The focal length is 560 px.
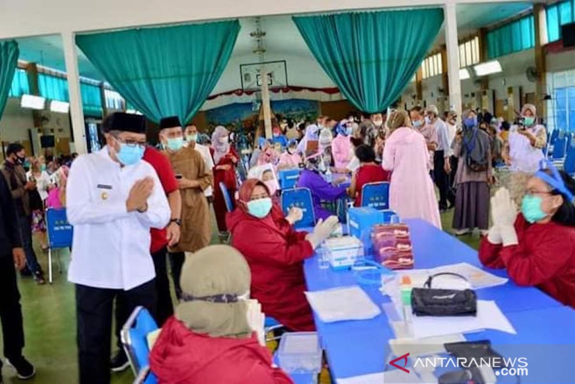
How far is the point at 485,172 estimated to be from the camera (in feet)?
19.0

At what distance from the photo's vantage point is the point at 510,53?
1444 cm

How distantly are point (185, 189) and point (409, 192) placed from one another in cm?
186

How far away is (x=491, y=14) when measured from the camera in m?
13.0

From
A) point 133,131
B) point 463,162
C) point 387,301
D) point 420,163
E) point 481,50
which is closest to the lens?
point 387,301

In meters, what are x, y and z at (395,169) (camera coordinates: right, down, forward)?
(0.92, -0.19, 4.74)

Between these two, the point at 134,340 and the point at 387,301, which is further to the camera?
the point at 387,301

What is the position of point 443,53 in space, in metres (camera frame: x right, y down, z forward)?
(4.87, -4.32, 17.34)

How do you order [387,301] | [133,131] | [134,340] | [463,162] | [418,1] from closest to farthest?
[134,340], [387,301], [133,131], [463,162], [418,1]

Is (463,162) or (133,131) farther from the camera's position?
(463,162)

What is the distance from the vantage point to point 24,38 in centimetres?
708

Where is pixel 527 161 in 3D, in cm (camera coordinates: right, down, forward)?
(269, -34, 621)

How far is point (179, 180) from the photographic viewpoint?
425 cm

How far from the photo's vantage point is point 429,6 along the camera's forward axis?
7.13m

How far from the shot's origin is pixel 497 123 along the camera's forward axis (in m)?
11.6

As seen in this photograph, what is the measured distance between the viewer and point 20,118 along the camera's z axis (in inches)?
581

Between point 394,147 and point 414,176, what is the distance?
0.98 ft

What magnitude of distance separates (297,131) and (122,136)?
33.3 ft

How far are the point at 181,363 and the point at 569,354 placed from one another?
1.04m

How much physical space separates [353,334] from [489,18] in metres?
14.0

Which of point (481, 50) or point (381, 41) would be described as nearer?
point (381, 41)

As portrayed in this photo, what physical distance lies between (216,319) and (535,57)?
13.5m

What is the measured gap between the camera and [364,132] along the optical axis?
686 cm
